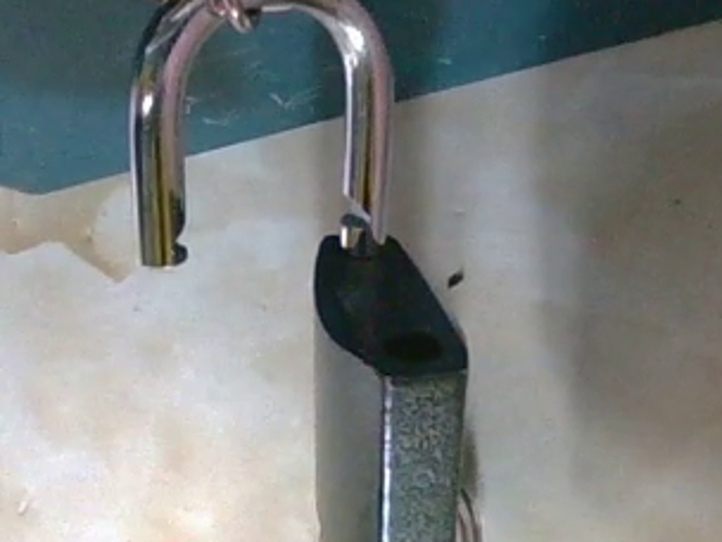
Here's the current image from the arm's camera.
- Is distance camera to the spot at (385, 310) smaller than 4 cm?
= no
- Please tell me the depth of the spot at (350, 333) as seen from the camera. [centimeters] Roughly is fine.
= 9
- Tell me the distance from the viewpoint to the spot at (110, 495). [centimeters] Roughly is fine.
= 14
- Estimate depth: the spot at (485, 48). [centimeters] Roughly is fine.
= 11
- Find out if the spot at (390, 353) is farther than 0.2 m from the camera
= no
